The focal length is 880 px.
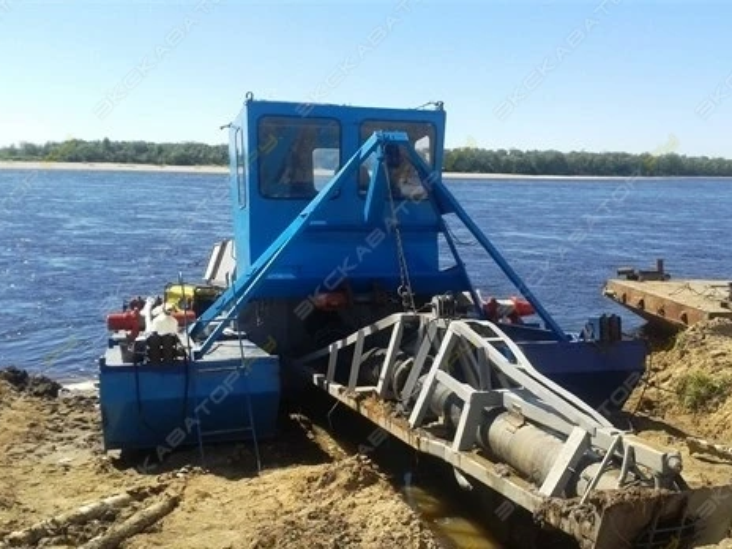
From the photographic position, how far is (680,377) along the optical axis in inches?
388

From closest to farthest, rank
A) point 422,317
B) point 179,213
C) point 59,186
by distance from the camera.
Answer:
point 422,317, point 179,213, point 59,186

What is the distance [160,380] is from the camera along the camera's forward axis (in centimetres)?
753

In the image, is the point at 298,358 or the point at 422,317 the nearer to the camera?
the point at 422,317

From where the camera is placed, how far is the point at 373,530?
5537mm

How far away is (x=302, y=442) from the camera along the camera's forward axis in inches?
332

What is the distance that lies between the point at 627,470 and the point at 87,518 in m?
3.70

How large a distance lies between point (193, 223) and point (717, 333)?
30.8m

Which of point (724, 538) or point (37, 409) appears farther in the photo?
point (37, 409)

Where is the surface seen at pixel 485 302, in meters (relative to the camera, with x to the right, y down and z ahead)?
(1.28, 0.30, 9.38)

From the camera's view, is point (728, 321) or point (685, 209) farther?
point (685, 209)

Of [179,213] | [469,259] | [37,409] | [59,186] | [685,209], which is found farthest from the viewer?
[59,186]

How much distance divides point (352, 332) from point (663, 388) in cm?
380

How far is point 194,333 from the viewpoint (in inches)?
347

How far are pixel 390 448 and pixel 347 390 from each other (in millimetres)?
1101

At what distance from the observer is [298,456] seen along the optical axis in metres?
8.04

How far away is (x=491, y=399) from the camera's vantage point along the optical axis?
5.60m

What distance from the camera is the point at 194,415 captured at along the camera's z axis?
769cm

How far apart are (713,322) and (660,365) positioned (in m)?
1.06

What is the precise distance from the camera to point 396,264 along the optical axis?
9.06 m

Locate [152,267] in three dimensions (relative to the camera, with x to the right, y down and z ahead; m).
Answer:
(-5.89, -0.20, 24.37)

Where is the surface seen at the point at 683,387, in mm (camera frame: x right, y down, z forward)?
(3530, 1253, 9605)

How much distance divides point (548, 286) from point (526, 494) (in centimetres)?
1703
